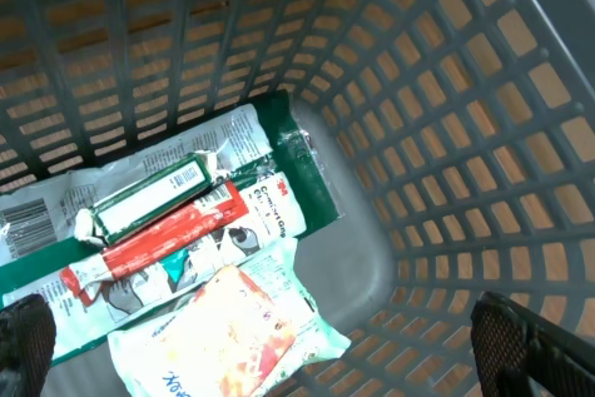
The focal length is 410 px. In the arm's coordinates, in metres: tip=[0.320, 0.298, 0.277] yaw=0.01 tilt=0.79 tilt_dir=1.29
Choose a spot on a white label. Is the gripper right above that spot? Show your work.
White label: pixel (118, 216)
Spot straight below the gripper: (195, 305)
Offset right in the image ≈ -0.049 m
Offset up in the image ≈ 0.060 m
Image right, in the arm's axes = (cos(yaw), sin(yaw)) = (cos(0.01), sin(0.01)) = (1.000, 0.010)
Image up, in the arm's axes = (-sin(yaw), cos(yaw)) = (-0.010, 1.000)
Move = offset right × image right + offset up × image up = -0.049 × (1.000, 0.010) + 0.060 × (-0.010, 1.000) = (-0.050, 0.060) m
Target = tip + move = (0.320, 0.298) + (-0.050, 0.060) = (0.270, 0.358) m
Distance to move = √((-0.050)² + 0.060²) = 0.078 m
Lined up (within 0.02 m)? 0.078 ≥ 0.02, so no
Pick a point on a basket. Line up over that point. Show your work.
Basket: pixel (460, 56)
Spot straight below the gripper: (195, 305)
Offset right in the image ≈ 0.153 m
Offset up in the image ≈ 0.150 m
Image right, in the arm's axes = (cos(yaw), sin(yaw)) = (cos(0.01), sin(0.01)) = (1.000, 0.010)
Image up, in the arm's axes = (-sin(yaw), cos(yaw)) = (-0.010, 1.000)
Move = offset right × image right + offset up × image up = 0.153 × (1.000, 0.010) + 0.150 × (-0.010, 1.000) = (0.151, 0.152) m
Target = tip + move = (0.320, 0.298) + (0.151, 0.152) = (0.471, 0.450) m
Distance to move = √(0.151² + 0.152²) = 0.214 m
Already lined up (within 0.02 m)? 0.214 ≥ 0.02, so no
